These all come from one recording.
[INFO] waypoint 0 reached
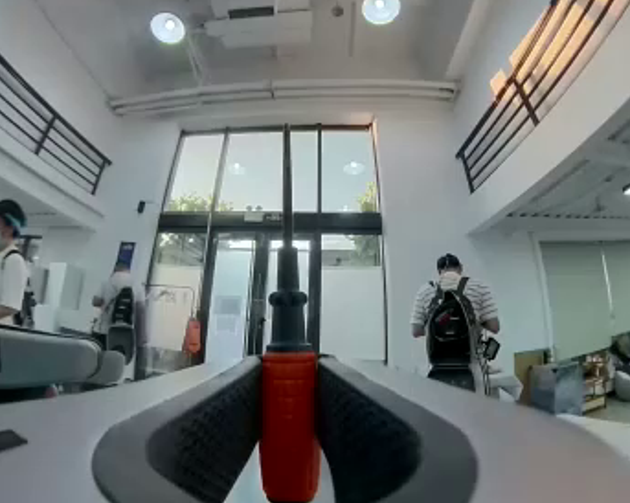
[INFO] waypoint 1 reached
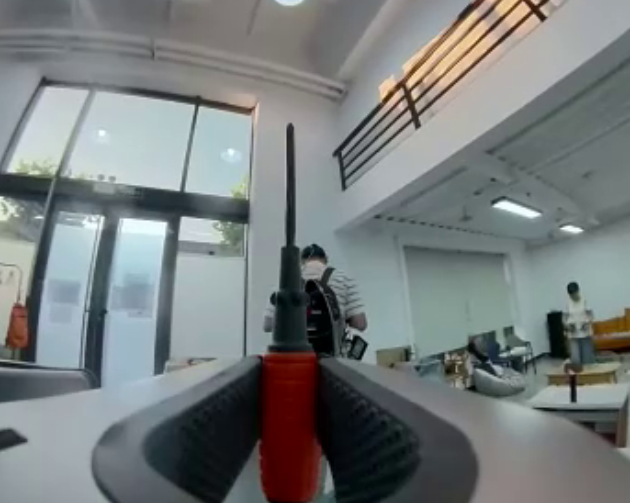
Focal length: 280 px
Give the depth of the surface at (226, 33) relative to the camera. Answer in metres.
3.82 m
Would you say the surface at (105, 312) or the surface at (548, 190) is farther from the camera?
The surface at (548, 190)
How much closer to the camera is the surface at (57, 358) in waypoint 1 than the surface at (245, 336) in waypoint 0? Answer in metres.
1.42 m
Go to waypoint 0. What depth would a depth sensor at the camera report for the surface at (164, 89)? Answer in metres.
4.21 m
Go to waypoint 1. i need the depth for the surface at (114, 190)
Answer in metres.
2.95 m
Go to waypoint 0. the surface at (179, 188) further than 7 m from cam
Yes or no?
No
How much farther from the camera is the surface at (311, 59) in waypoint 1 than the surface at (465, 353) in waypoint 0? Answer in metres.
2.88 m
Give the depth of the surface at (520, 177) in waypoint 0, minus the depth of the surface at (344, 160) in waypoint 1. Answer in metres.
-1.57 m
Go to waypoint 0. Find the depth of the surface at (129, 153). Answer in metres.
4.20 m
